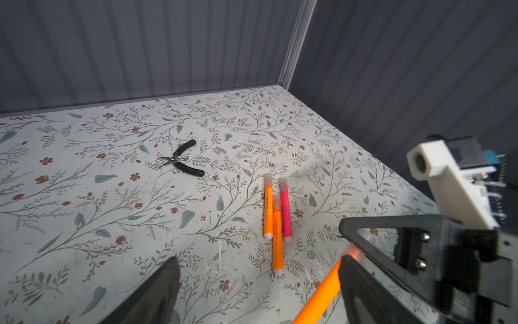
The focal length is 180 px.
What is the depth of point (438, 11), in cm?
43.4
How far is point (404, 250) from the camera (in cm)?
17.5
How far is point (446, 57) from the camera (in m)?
0.44
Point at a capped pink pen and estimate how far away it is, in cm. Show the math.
Position in the image: (285, 210)
Endpoints: (283, 178), (288, 242)
Size in pixels = sqrt((288 - 283)^2 + (242 - 178)^2) = 64 px
Real size ≈ 12.9 cm
Depth = focal length * real size / size in pixels = 180 * 12.9 / 64 = 36.3 cm
